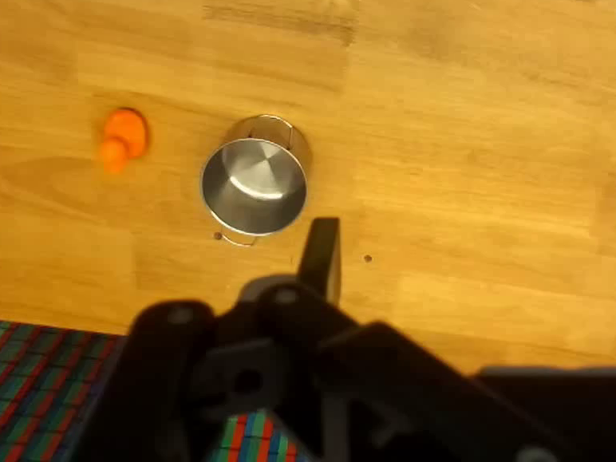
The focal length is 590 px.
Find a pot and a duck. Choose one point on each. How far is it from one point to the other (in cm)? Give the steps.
Pot: at (256, 187), depth ≈ 58.5 cm
Duck: at (126, 133), depth ≈ 53.2 cm
Gap across the image ≈ 11.7 cm
Depth gap = 58.5 - 53.2 = 5.3 cm
Total distance = sqrt(gap across the image^2 + depth gap^2) = sqrt(11.7^2 + 5.3^2) = 12.8 cm
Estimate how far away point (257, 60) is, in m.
0.53
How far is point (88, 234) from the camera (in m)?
0.61
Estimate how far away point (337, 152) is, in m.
0.57
